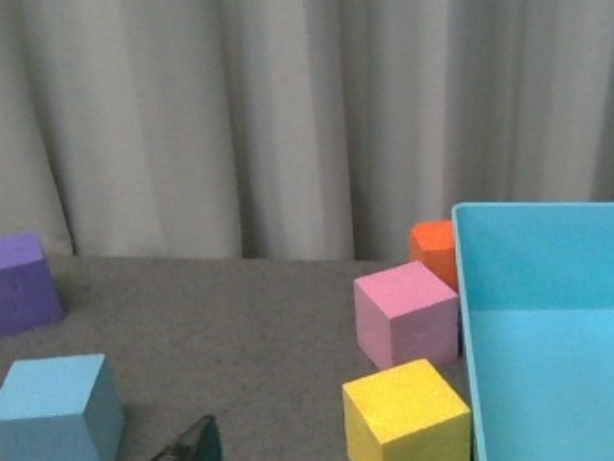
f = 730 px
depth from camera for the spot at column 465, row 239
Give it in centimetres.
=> 59 cm.
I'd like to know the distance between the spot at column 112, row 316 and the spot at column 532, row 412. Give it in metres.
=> 0.37 m.
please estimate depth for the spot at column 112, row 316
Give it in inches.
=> 26 in.
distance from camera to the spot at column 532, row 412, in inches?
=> 20 in.
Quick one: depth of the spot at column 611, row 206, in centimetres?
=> 56 cm.
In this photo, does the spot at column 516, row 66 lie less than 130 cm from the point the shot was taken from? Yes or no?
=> Yes.
